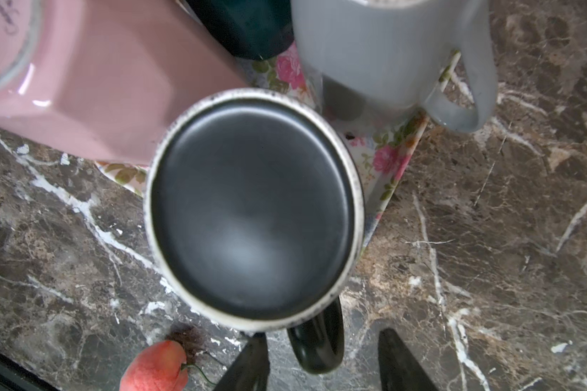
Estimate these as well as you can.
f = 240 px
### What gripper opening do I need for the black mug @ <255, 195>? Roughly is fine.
I'd estimate 79 millimeters.

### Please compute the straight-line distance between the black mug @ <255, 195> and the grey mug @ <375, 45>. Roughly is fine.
Around 61 millimeters.

